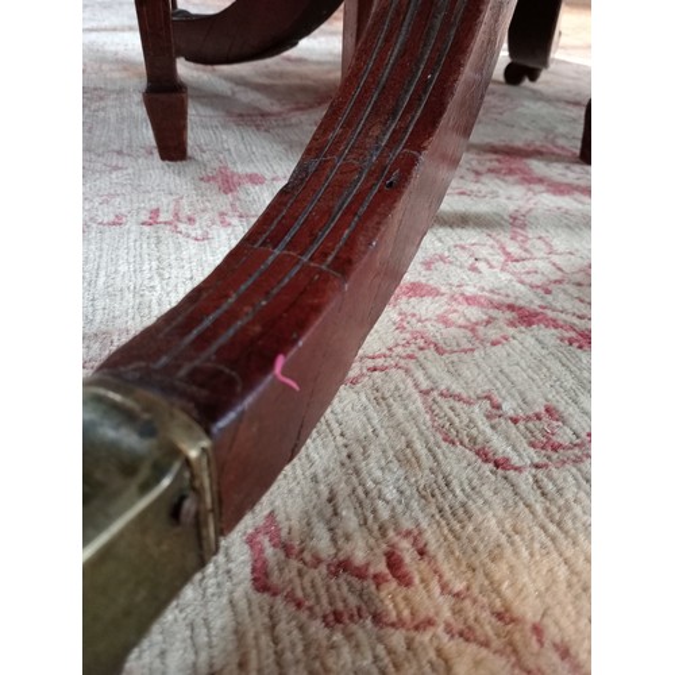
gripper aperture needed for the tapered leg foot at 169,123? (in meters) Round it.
0.04 m
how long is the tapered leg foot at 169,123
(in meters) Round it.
0.08 m
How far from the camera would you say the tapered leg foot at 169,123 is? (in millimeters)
1355 mm
